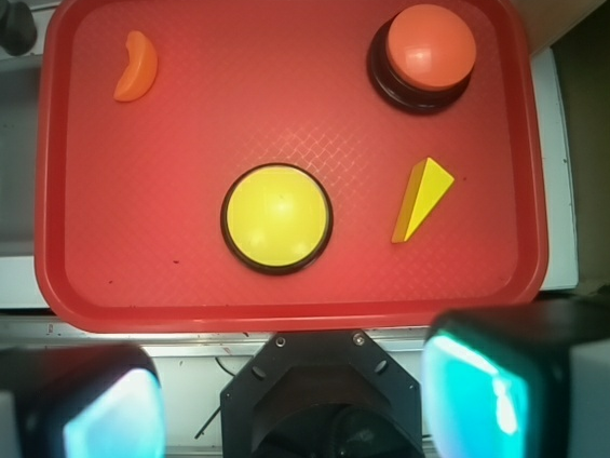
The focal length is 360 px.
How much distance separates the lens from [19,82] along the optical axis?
30.9cm

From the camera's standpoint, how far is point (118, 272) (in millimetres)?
287

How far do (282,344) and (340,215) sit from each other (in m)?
0.11

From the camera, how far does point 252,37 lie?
30.9 centimetres

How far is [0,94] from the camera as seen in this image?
0.31 meters

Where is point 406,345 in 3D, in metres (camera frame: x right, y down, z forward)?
(0.084, 0.095, 0.291)

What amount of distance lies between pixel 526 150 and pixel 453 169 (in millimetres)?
63

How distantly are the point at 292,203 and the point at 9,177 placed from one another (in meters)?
0.27

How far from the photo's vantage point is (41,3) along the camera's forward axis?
313 mm

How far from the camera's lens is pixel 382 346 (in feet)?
0.94

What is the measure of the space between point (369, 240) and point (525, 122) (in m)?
0.17

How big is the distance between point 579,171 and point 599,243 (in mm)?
66

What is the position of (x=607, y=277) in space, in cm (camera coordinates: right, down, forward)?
(25.1, 3.9, 28.1)

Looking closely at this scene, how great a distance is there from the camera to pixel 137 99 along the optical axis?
0.30 m

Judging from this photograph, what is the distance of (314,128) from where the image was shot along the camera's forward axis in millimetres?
303

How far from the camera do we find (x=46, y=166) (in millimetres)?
279

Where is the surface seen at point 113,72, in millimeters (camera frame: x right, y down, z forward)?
(-169, -139, 304)

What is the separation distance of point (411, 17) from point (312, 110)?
0.10 meters
